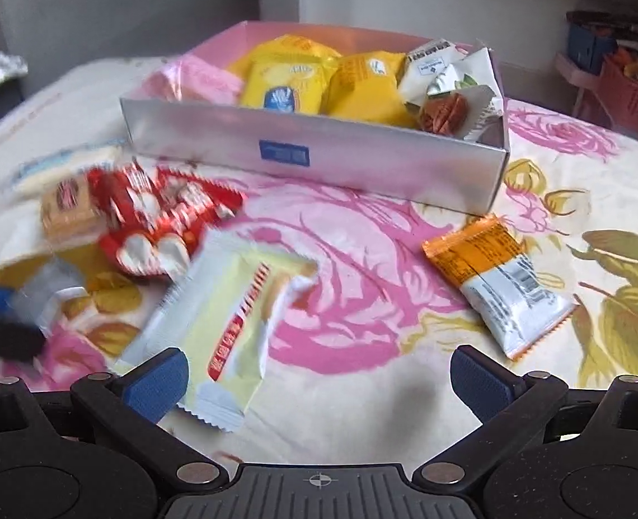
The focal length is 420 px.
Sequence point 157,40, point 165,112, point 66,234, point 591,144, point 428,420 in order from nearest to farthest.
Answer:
1. point 428,420
2. point 66,234
3. point 165,112
4. point 591,144
5. point 157,40

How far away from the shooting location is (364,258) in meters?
0.206

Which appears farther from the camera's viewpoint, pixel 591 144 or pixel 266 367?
pixel 591 144

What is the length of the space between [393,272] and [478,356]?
0.287 feet

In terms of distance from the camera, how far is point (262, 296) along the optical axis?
0.173m

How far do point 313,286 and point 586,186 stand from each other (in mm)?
214

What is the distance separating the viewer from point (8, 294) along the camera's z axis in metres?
0.156

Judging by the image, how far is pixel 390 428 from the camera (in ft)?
0.481

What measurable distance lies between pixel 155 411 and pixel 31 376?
0.355 ft

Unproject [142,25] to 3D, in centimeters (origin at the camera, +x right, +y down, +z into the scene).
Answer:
(-32.5, -42.8, 63.2)

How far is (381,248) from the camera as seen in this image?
0.211 m

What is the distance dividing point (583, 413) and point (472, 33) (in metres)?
1.206

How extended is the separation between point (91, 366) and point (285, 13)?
1.174m

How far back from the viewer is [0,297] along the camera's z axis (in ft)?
0.497

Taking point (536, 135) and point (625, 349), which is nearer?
point (625, 349)

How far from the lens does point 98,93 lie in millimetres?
364

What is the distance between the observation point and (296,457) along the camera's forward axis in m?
0.138

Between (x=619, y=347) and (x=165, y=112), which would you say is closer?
(x=619, y=347)

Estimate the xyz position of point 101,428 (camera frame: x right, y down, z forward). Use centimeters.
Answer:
(-4.2, 3.3, 6.8)

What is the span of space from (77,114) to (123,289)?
247mm

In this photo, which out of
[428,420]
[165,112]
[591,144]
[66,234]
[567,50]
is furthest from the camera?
[567,50]

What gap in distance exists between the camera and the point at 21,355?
0.466ft

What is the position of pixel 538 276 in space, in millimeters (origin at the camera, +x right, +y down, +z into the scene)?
(115, 9, 198)
